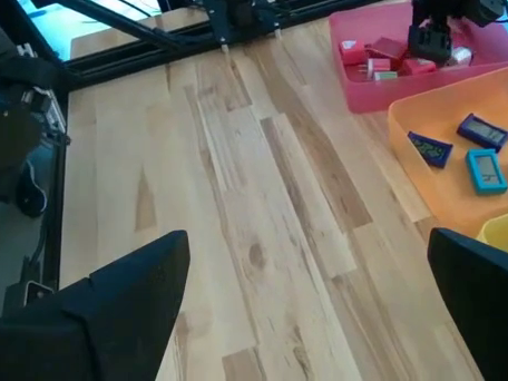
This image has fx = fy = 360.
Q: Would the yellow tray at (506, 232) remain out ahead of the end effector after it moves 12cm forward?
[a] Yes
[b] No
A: a
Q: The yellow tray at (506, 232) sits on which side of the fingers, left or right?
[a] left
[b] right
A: b
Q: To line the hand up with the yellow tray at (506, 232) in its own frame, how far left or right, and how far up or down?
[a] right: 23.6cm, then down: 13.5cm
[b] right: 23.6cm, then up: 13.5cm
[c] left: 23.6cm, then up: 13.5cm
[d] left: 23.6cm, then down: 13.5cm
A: a
